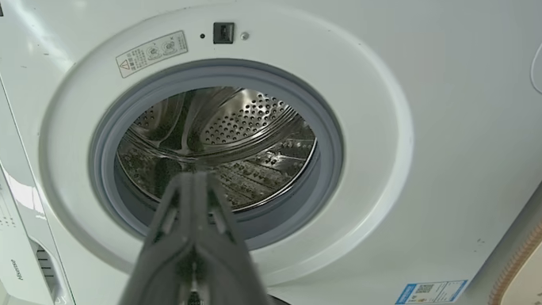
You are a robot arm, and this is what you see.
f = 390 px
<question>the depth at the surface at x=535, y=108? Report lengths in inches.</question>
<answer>21.2 in</answer>
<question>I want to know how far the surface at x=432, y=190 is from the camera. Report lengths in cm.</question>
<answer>59.3 cm</answer>
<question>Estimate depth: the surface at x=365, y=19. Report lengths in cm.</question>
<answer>42.1 cm</answer>
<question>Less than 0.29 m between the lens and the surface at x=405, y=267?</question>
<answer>no</answer>
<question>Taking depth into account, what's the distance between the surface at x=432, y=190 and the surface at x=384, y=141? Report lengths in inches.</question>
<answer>4.5 in</answer>
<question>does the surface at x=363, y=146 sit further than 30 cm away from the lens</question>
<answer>yes</answer>
